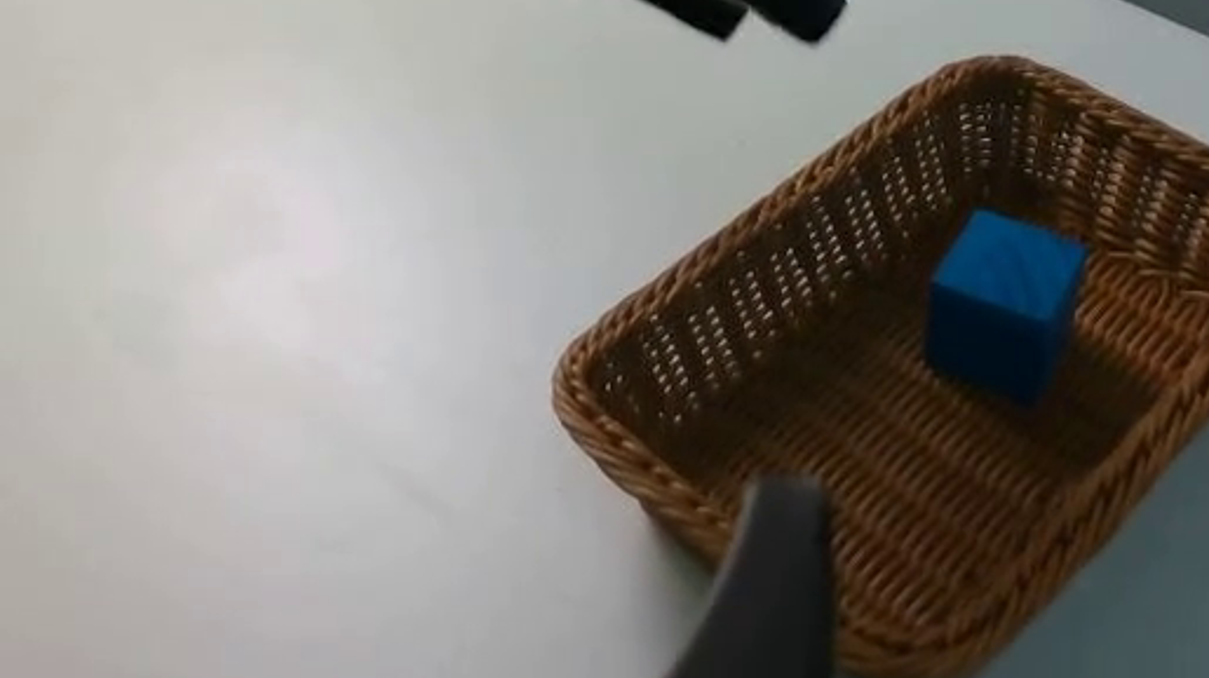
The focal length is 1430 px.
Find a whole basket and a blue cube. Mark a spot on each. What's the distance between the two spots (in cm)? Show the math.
Whole basket: at (822, 437), depth ≈ 58.8 cm
Blue cube: at (1003, 299), depth ≈ 57.0 cm
Gap in the image plane ≈ 9.2 cm
Depth gap = 58.8 - 57.0 = 1.8 cm
Straight-line distance = √(gap in the image plane² + depth gap²) = √(9.2² + 1.8²) = 9.4 cm
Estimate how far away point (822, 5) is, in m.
0.518
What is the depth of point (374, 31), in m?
0.816
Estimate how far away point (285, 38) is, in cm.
81.2
